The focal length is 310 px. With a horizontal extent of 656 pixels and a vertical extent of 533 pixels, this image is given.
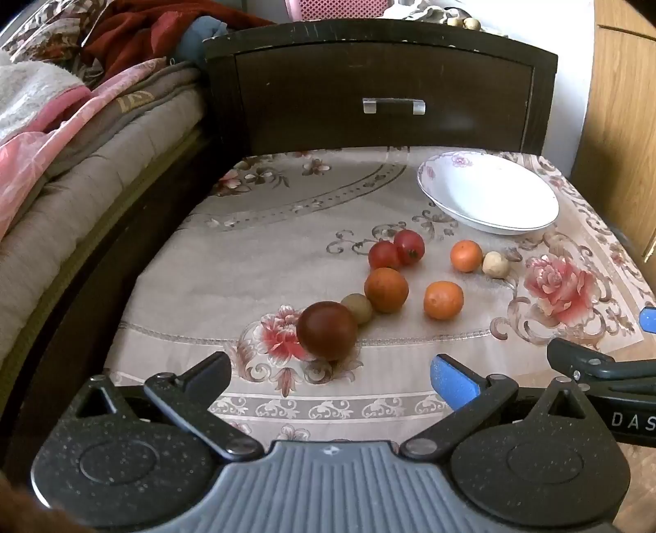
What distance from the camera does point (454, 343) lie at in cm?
20.7

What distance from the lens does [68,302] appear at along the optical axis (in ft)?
0.547

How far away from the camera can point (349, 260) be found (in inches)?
10.77

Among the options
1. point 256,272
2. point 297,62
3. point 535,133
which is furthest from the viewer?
point 535,133

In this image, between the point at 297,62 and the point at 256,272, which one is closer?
the point at 256,272

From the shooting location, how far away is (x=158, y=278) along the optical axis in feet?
0.818

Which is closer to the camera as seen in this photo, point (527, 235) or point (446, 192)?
point (527, 235)

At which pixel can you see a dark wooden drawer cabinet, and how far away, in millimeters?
(386, 82), 340 millimeters

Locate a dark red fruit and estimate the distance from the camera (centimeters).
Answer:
(327, 330), 18.8 centimeters

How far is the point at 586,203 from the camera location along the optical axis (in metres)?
0.312

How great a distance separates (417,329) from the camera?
21.9 centimetres

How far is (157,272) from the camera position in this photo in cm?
25.3

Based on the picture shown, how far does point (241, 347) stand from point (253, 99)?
1.129 ft

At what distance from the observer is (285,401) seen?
0.186m

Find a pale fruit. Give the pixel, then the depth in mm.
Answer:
[495, 265], 231 mm

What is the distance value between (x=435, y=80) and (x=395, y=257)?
0.923ft

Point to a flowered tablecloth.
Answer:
(254, 254)

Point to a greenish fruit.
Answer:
(358, 308)

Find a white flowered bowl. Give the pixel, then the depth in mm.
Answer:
(529, 213), 289 mm

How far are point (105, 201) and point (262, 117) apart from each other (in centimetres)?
26.2

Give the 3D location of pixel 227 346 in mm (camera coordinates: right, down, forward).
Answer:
(-76, 47, 215)

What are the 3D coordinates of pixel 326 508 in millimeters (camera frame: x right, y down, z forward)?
(-1, 39, 43)

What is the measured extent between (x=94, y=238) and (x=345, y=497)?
0.284 m
